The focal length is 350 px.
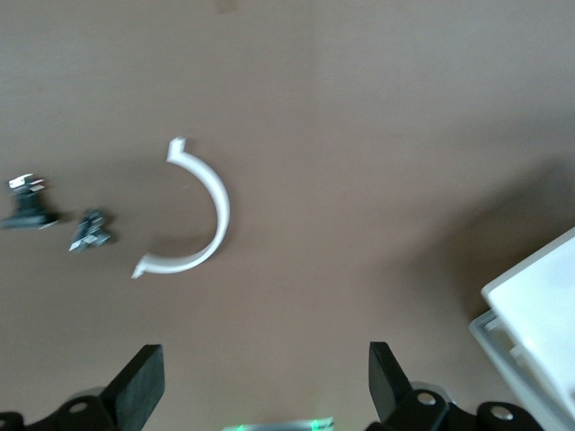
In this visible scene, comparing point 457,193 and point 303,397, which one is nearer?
point 457,193

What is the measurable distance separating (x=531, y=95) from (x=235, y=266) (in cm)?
44.4

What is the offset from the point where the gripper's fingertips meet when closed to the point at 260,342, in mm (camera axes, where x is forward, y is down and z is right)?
(374, 129, -36)

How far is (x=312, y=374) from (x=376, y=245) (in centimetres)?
24.4

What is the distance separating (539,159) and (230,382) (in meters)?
0.56

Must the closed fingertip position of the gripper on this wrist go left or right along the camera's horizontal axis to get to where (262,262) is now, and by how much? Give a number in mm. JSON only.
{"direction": "left", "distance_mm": 28}

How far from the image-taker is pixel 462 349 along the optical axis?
0.56m

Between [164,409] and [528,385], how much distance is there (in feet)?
1.75

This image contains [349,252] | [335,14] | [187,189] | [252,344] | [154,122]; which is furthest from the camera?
[252,344]

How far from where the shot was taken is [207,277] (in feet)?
1.63

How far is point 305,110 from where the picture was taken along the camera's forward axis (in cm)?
42.6

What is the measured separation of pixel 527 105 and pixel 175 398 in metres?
0.67

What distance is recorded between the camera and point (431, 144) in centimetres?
44.8

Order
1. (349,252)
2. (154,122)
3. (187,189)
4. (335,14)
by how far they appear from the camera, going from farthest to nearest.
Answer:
(349,252) → (187,189) → (154,122) → (335,14)

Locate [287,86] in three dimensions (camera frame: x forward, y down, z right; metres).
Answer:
(0.415, -0.159, -0.004)

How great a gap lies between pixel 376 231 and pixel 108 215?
1.189ft

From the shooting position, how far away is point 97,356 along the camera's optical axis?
0.53m

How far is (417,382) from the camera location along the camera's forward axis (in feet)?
1.85

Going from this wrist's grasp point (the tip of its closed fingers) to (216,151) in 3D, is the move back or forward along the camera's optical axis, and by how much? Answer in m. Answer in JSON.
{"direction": "forward", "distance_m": 0.272}

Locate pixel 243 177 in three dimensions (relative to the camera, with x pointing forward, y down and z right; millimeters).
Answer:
(450, -54, -60)

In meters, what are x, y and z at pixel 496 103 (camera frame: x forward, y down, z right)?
(0.435, -0.146, 0.260)

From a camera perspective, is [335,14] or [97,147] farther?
[97,147]

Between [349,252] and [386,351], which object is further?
[349,252]

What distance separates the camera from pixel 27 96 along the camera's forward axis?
404 millimetres

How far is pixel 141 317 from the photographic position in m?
0.51

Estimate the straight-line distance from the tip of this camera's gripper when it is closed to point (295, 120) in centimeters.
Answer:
32.3

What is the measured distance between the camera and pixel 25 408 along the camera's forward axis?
1.826 ft
